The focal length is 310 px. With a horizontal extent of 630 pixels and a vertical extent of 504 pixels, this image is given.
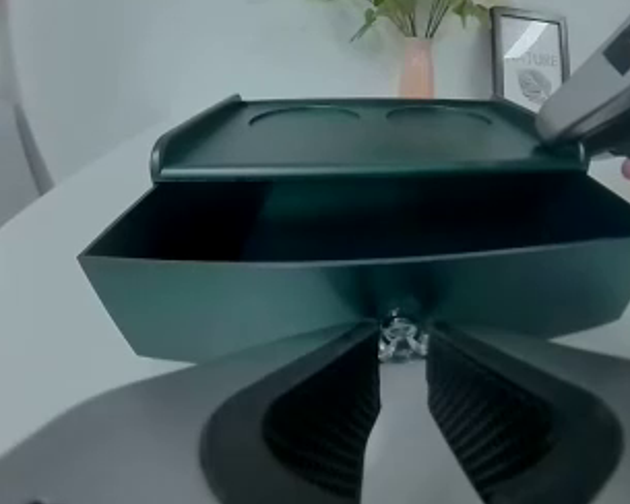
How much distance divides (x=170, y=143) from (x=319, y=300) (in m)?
0.114

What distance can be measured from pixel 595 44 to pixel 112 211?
780 millimetres

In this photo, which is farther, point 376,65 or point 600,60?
point 376,65

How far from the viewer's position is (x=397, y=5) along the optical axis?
313 mm

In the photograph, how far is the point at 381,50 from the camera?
42.7cm

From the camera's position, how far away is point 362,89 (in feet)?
1.546

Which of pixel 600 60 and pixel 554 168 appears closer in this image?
pixel 600 60

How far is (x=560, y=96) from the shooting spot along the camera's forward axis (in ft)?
0.381

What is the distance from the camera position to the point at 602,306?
11.3 centimetres

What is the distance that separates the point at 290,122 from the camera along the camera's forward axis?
0.657 ft

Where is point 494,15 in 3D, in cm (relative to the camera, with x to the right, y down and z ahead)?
(27.9, -37.8, 34.9)

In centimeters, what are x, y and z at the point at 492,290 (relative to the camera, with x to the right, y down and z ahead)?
(6.8, 1.8, 11.1)

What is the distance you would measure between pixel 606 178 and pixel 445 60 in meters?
0.327

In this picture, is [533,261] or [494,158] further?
[494,158]

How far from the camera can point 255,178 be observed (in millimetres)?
154

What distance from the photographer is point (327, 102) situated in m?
0.242

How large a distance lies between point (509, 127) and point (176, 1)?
1.823 feet
